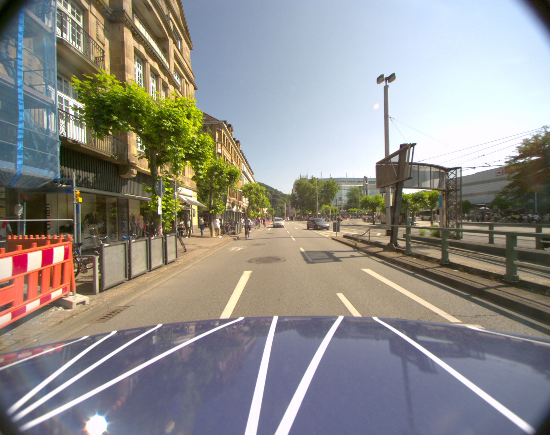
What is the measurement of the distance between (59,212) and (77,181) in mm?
1442

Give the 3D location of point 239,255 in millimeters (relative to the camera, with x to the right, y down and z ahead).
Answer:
(-1678, 1636, 8896)

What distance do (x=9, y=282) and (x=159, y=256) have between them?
10.7ft

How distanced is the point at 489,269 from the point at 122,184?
671 inches

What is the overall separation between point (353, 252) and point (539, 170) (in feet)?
137

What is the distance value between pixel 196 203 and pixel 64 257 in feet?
49.9

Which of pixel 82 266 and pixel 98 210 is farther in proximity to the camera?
pixel 98 210

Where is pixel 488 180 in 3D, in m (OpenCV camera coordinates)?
(67.58, -12.44, 61.37)

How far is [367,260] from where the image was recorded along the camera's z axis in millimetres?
8285

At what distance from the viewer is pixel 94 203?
940 centimetres

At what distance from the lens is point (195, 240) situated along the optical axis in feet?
45.4

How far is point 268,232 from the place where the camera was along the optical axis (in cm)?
2181

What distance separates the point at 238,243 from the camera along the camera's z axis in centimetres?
1302

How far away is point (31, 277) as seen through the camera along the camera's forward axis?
2.88 m

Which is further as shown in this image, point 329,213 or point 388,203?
point 329,213

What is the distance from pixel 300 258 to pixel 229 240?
22.0 ft

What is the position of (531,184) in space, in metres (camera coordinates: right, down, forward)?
(40.19, -5.56, 30.40)

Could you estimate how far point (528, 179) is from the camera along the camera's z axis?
109 feet

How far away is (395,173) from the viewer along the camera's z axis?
24.9 feet

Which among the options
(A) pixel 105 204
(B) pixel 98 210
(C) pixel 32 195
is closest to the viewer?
(C) pixel 32 195

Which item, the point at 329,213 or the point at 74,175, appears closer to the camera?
the point at 74,175

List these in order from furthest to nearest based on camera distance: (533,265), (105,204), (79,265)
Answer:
(105,204), (533,265), (79,265)

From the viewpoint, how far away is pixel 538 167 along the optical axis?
2958cm
